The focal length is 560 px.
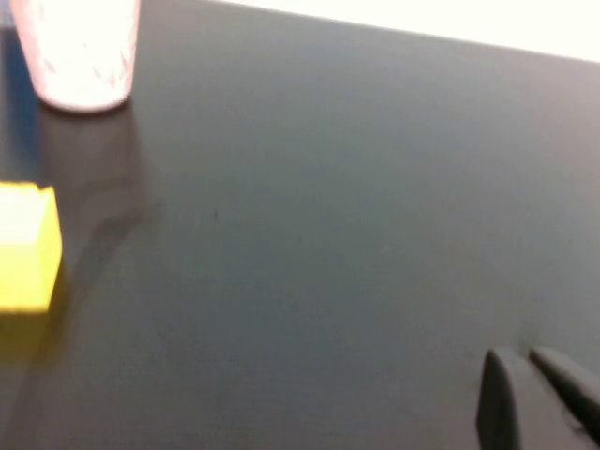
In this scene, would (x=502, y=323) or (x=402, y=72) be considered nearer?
(x=502, y=323)

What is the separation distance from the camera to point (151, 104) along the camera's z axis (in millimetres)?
378

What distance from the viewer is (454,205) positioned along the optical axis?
1.133ft

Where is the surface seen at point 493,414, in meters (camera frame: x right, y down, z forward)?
(0.037, 0.034, 0.105)

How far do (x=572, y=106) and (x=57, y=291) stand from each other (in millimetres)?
440

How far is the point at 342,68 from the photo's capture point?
0.470 m

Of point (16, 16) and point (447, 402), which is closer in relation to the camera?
point (447, 402)

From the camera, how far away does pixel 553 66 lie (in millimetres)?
553

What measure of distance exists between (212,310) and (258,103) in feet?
0.655

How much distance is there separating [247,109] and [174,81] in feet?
0.194

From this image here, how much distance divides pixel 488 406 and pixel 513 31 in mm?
557

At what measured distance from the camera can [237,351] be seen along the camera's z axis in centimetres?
23.5

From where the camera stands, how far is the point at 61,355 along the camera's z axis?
22.0cm

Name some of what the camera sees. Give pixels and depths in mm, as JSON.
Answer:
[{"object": "pink cup", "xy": [80, 47], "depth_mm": 336}]

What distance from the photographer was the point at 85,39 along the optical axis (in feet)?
1.096

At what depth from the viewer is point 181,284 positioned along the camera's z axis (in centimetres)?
25.8

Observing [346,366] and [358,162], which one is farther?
[358,162]

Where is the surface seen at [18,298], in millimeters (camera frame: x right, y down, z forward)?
(-112, 27, 233)
